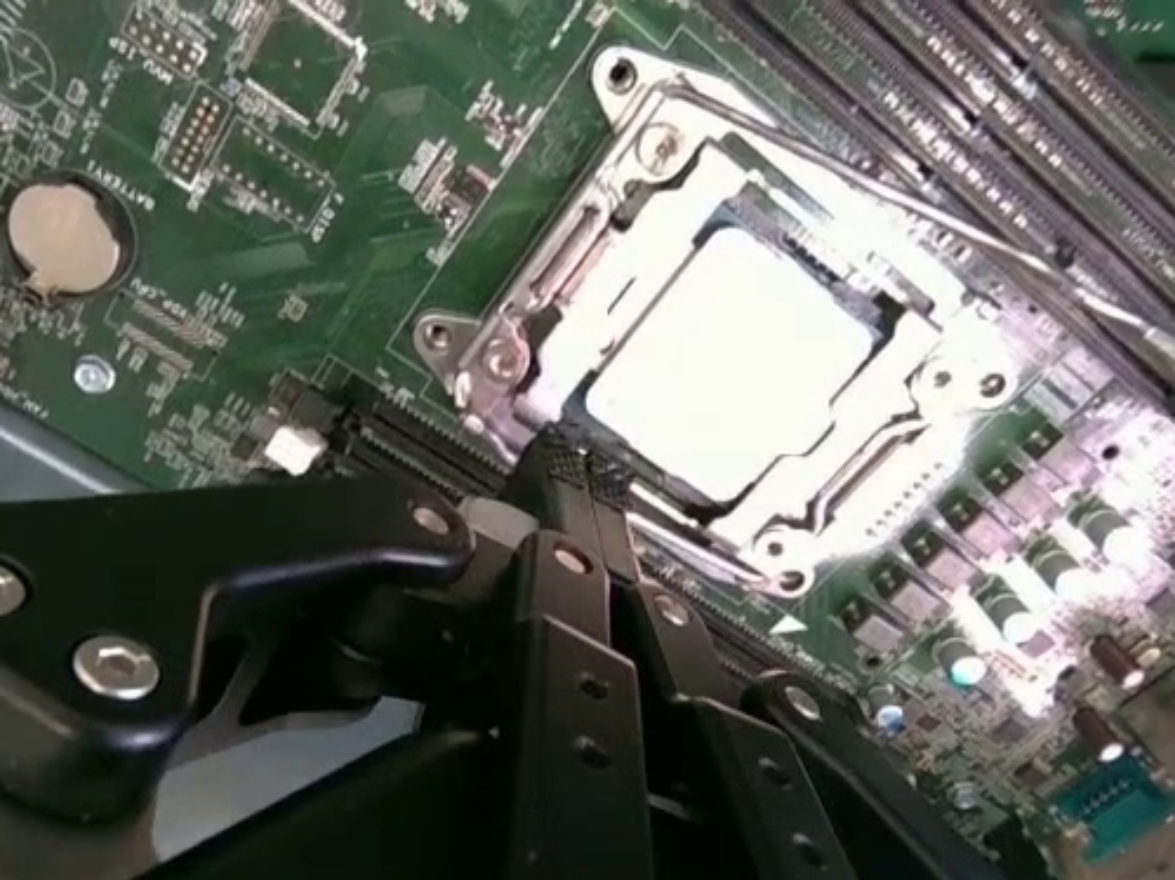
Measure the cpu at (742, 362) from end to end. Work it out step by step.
Physical size ≈ 4.4 cm
Opposite edges: (659, 466), (811, 277)
Size in the image = √((811 − 659)² + (466 − 277)²) = 243 px
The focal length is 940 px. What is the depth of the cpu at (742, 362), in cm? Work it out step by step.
Depth = focal length × physical size / size in the image = 940 × 4.4 / 243 = 17.0 cm
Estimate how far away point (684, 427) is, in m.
0.180
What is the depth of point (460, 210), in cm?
16.9
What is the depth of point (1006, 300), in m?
0.174
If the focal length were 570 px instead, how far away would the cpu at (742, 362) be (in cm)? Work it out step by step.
Depth = focal length × physical size / size in the image = 570 × 4.4 / 243 = 10.3 cm
